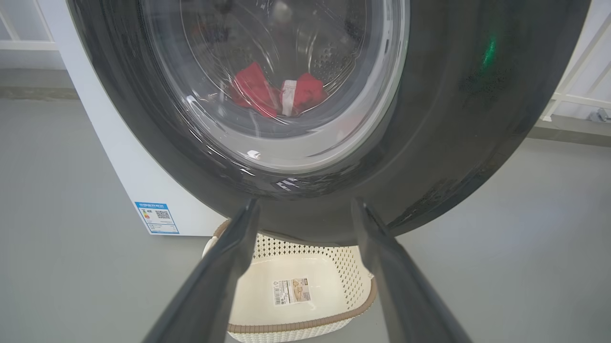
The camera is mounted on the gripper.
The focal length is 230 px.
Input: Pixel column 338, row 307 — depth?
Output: 48.8cm.
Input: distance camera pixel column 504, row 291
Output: 55.8cm.
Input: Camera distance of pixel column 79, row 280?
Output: 47.5cm.
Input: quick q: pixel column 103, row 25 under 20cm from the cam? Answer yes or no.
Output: No.
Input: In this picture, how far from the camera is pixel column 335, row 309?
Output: 48.4cm.
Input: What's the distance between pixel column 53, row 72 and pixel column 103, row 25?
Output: 112.1cm.
